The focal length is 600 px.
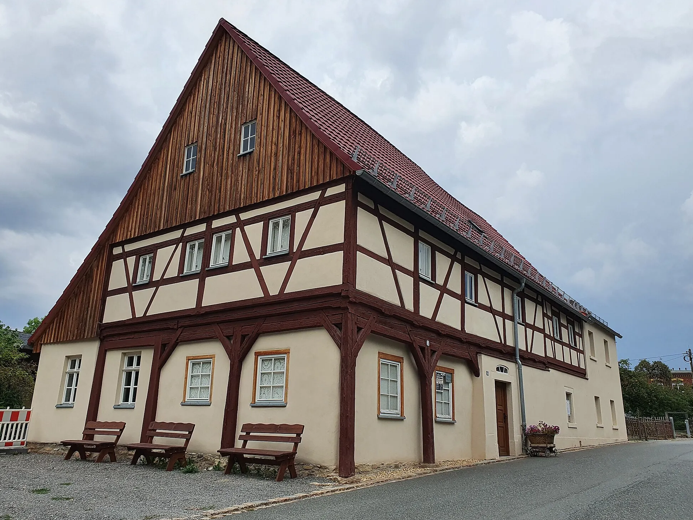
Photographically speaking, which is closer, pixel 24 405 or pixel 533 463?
pixel 533 463

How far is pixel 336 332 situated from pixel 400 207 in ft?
11.1

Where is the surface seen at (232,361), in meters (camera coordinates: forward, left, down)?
(12.22, 2.32, 2.06)

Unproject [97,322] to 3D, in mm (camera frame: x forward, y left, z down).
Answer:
(16119, 6666, 1680)

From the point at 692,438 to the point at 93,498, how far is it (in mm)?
36731

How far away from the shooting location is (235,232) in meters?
13.4

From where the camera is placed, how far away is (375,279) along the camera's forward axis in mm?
11603

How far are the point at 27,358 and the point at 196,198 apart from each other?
21.2 metres

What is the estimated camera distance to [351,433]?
33.6 feet

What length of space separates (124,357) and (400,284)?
25.0 ft

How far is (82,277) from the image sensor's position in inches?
679

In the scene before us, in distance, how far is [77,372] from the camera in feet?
54.8

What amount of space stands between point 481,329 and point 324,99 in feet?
24.3

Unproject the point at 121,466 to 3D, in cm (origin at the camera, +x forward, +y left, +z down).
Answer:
(1168, 436, 399)

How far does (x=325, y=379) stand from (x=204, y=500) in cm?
332

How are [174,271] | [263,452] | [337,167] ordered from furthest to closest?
[174,271] → [337,167] → [263,452]

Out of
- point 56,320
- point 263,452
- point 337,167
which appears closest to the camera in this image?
point 263,452

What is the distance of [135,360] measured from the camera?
15.1 m

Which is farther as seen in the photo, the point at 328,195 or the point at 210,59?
the point at 210,59

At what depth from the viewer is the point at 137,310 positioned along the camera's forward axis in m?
15.2

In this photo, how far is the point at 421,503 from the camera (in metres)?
7.60

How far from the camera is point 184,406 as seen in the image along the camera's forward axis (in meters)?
13.0

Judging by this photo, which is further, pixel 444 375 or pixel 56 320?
pixel 56 320
